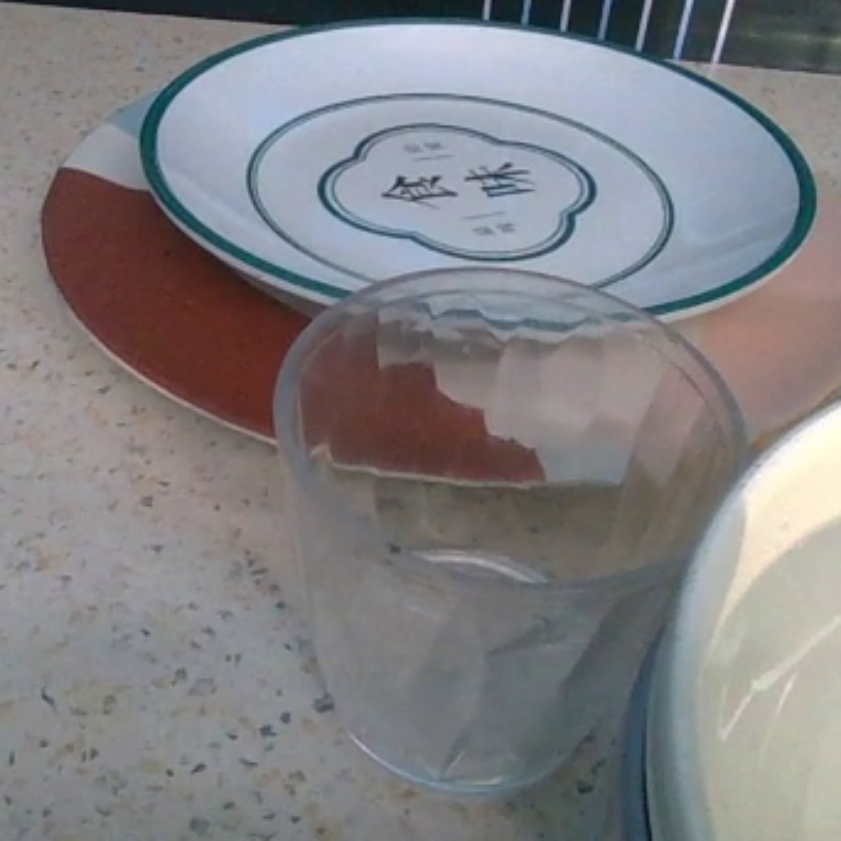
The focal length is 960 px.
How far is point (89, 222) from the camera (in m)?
0.281
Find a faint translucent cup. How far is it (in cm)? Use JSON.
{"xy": [510, 448], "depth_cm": 20.5}
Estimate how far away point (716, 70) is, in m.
0.447
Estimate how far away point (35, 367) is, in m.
0.268
